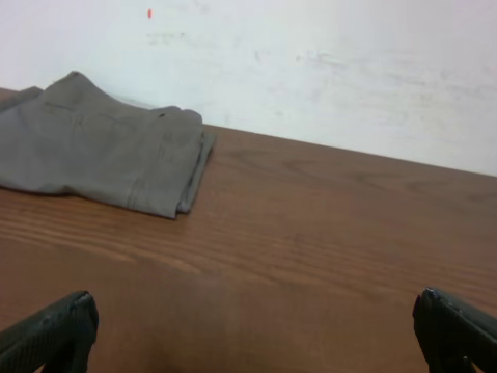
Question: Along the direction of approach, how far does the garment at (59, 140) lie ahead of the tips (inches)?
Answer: 13.2 in or so.

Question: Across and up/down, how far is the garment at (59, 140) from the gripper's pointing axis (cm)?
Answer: Shift 25.0 cm left and 6.1 cm down.

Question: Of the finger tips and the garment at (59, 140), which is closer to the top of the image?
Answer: The garment at (59, 140) is nearer the top of the image than the finger tips.

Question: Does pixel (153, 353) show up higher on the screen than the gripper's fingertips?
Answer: No.

